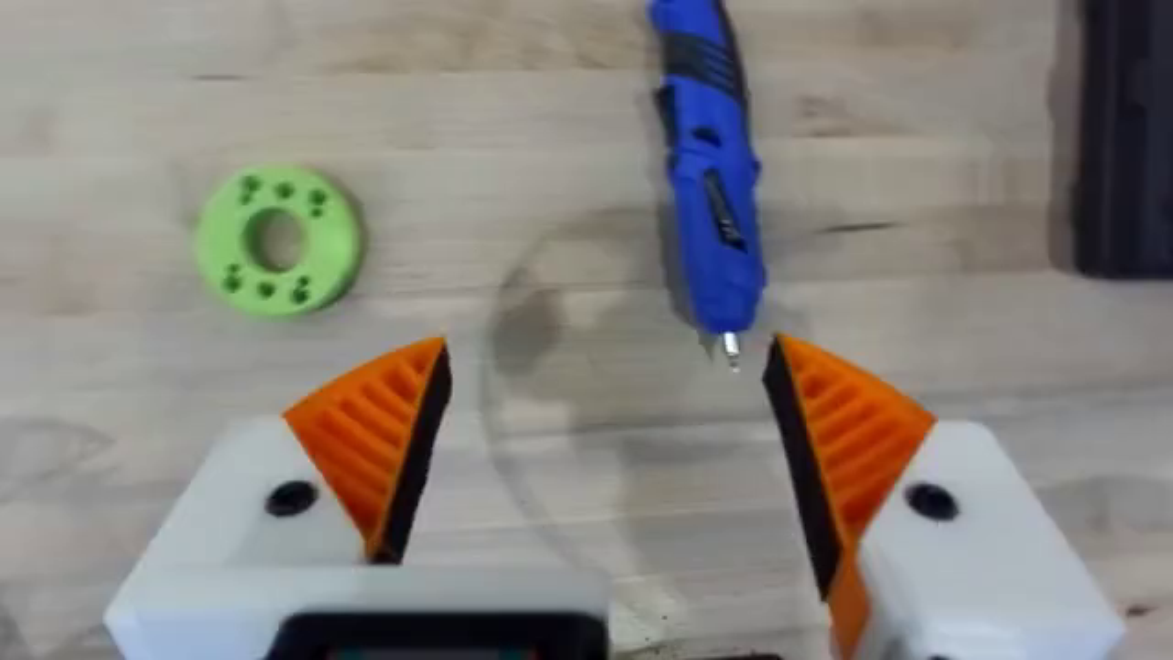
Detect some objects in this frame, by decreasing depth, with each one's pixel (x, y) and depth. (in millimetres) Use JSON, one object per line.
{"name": "black plastic case", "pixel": [1122, 208], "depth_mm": 387}
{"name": "green plastic ring", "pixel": [332, 250], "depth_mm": 383}
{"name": "blue electric screwdriver", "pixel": [702, 101], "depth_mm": 376}

